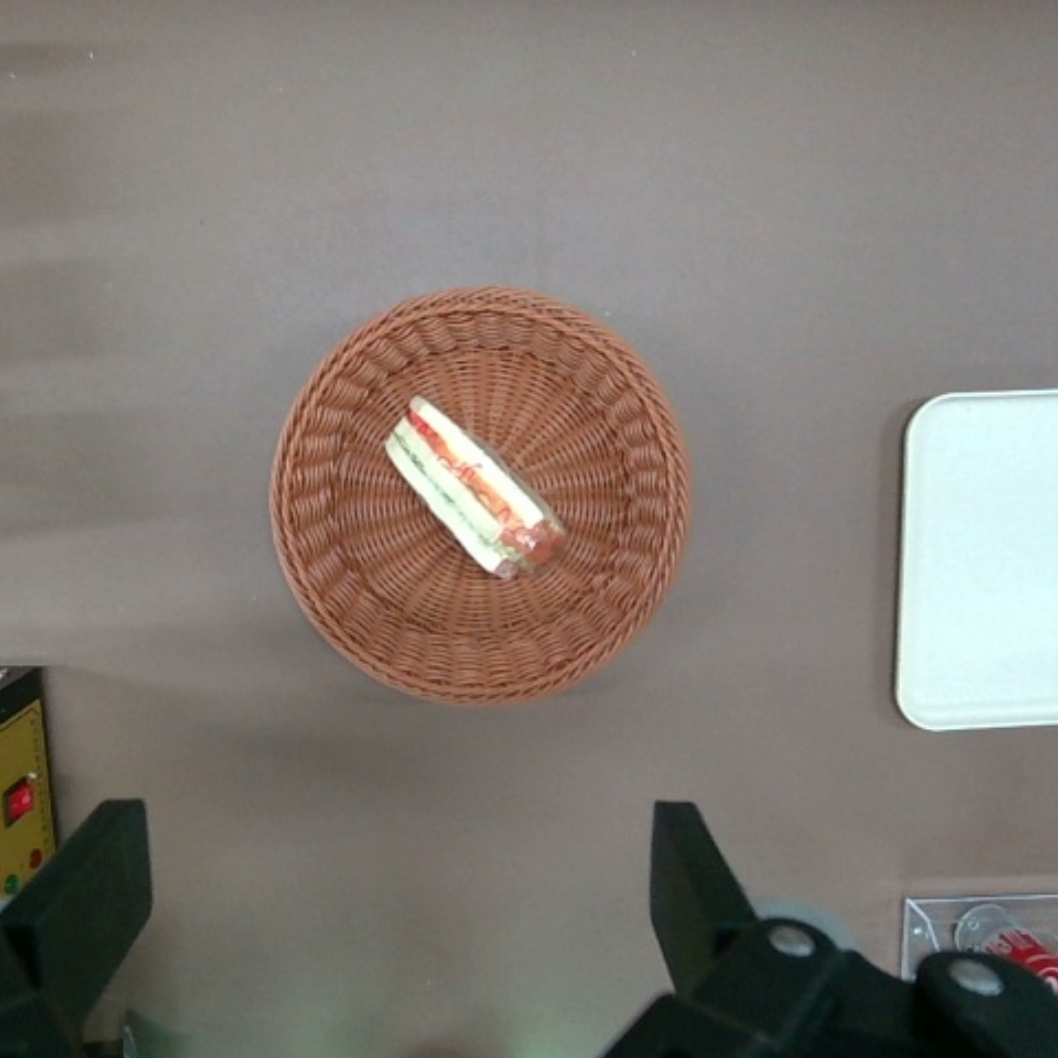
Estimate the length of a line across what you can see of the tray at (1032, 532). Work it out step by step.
True size ≈ 25.3 cm
Edges: (1032, 391), (1032, 724)
Apparent size = 724 − 391 = 333 px
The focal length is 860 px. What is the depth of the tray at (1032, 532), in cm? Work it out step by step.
Distance = focal length × true size / apparent size = 860 × 25.3 / 333 = 65.3 cm
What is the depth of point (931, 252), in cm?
60.0
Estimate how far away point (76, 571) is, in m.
0.626
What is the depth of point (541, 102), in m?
0.583
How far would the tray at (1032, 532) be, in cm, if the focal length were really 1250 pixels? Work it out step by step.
Distance = focal length × true size / apparent size = 1250 × 25.3 / 333 = 95.0 cm
